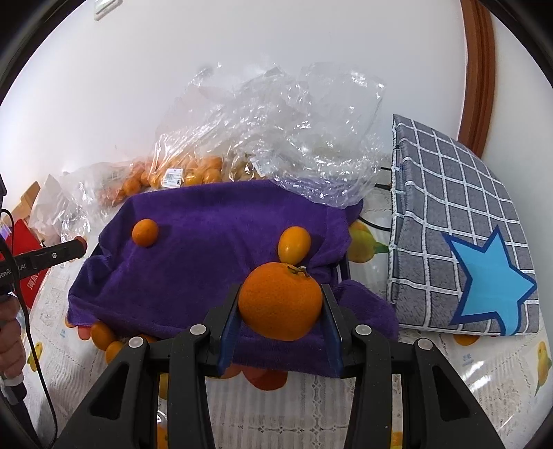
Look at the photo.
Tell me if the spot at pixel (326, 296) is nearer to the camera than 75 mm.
No

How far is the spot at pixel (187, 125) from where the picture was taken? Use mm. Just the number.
336

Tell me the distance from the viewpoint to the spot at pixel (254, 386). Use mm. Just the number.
140

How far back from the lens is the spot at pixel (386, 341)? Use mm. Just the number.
66

